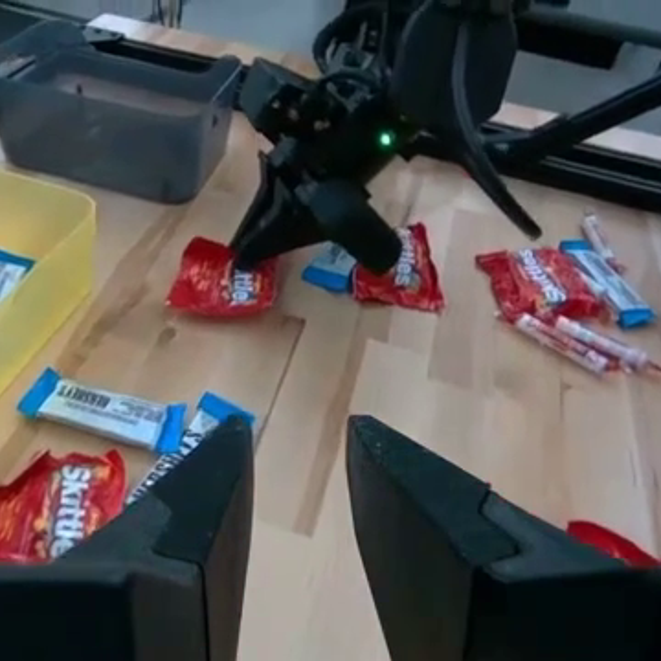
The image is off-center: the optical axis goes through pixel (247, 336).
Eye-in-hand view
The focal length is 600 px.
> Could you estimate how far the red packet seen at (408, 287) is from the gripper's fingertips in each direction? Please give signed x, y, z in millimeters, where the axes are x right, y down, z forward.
(109, -55, 330)
